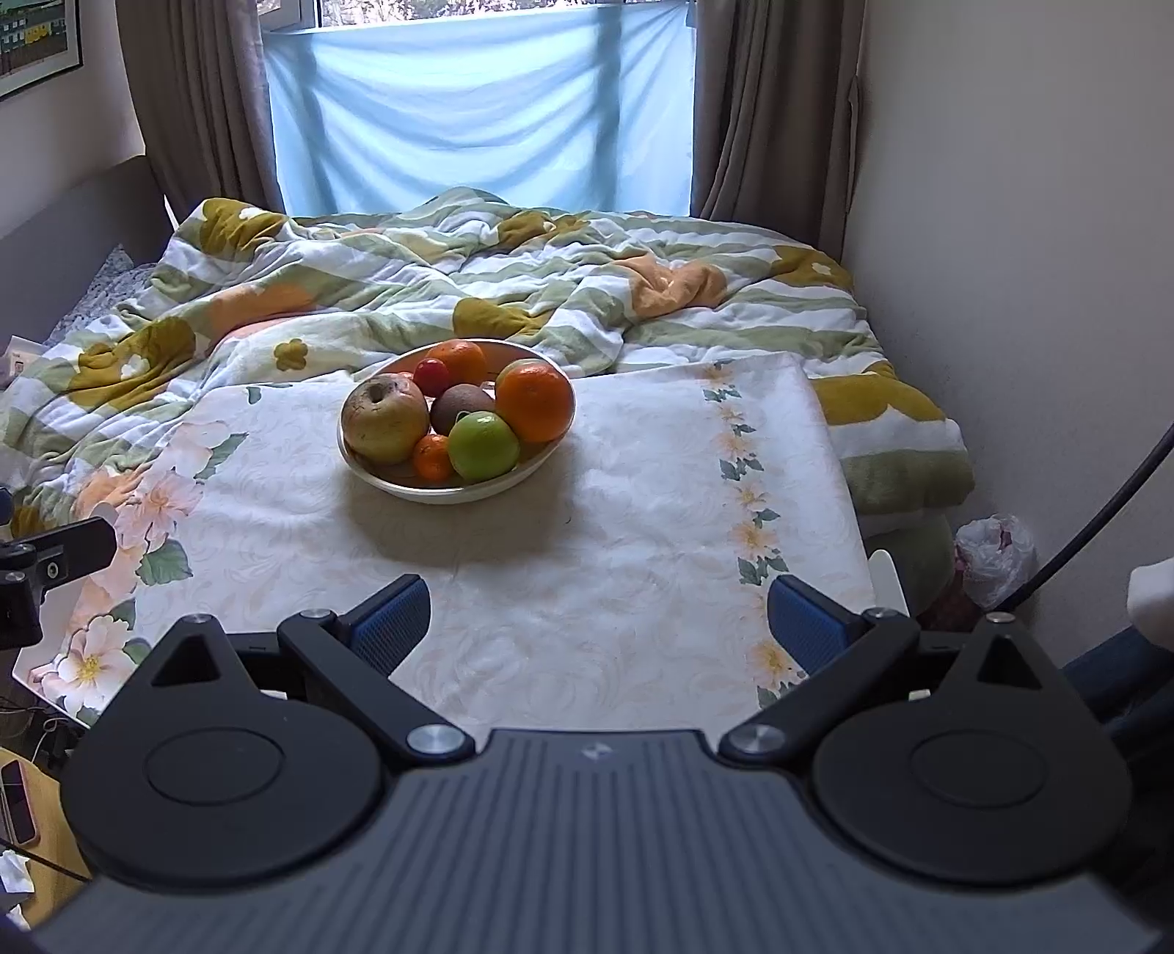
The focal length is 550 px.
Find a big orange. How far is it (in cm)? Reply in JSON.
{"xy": [536, 398], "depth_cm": 38.7}
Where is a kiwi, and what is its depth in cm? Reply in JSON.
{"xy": [462, 398], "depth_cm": 42.1}
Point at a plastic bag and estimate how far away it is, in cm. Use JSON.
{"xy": [996, 548], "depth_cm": 66.8}
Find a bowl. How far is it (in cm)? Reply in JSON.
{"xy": [397, 481], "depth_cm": 40.2}
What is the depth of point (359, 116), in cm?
133.0
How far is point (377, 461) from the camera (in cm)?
39.6
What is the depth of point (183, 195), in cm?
123.6
